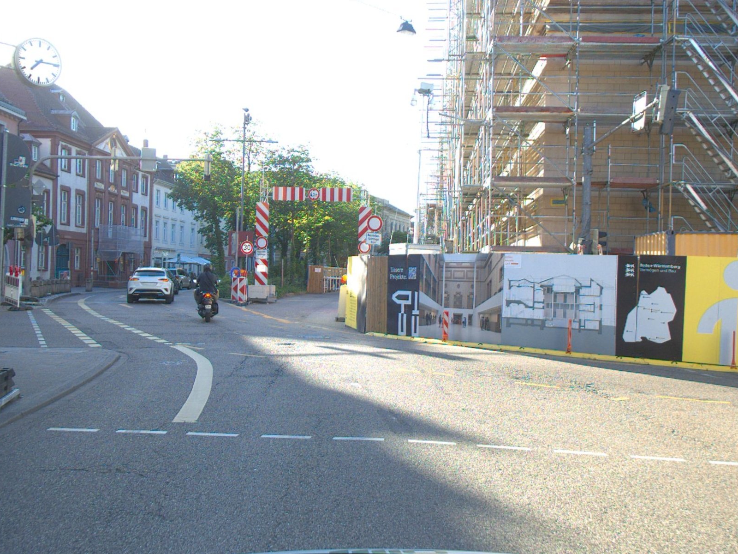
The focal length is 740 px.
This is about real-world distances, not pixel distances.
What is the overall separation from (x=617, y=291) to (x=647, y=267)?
900 millimetres

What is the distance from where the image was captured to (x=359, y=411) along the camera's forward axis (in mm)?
8380

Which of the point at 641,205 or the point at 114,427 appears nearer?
the point at 114,427

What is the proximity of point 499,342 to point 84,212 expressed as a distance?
1977 inches

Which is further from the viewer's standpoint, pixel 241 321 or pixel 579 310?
pixel 241 321

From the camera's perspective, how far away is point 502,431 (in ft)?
24.8

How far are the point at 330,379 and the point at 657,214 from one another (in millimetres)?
16813

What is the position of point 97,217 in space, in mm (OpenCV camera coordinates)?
(-22619, -4750, 61395)

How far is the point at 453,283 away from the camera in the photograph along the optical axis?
697 inches

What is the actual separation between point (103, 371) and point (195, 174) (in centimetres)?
4174

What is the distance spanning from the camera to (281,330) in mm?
19250

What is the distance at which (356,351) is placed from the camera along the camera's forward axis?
1472 cm

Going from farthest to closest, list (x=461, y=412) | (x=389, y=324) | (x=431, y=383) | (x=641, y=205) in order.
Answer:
(x=641, y=205)
(x=389, y=324)
(x=431, y=383)
(x=461, y=412)

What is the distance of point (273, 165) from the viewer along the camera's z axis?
5243cm

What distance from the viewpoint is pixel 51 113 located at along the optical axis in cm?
5805

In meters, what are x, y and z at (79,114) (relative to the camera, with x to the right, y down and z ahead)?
(-26.00, -13.87, 66.05)

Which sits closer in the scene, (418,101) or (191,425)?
(191,425)

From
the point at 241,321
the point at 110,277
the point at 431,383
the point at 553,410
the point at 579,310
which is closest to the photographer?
the point at 553,410

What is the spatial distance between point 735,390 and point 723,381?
36.7 inches

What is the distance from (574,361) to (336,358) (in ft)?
14.7

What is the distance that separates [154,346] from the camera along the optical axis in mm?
15856

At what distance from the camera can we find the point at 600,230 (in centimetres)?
2249

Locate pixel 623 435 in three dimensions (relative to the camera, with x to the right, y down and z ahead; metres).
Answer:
(2.61, 1.55, 7.73)
